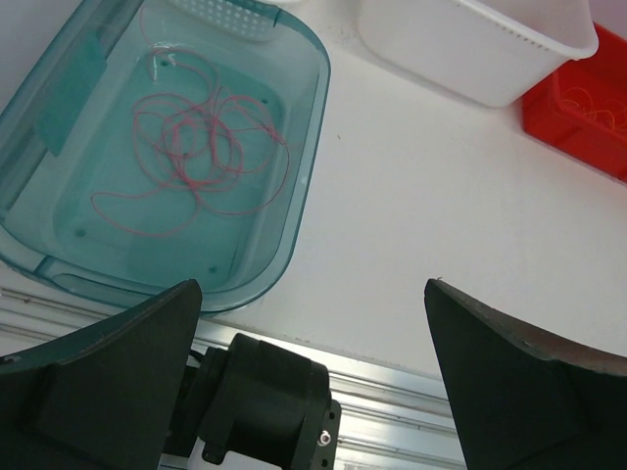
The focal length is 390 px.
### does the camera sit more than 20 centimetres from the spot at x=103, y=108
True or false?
True.

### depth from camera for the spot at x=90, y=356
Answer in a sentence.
In camera coordinates, the spot at x=90, y=356 has a depth of 7.7 centimetres.

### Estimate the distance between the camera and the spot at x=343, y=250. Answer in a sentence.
The picture puts the spot at x=343, y=250 at a depth of 45.1 centimetres.

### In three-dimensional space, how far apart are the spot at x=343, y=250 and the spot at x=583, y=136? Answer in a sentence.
The direct distance between the spot at x=343, y=250 and the spot at x=583, y=136 works out to 46.3 centimetres.

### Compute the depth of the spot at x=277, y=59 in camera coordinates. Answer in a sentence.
From the viewpoint of this photo, the spot at x=277, y=59 is 47.9 centimetres away.

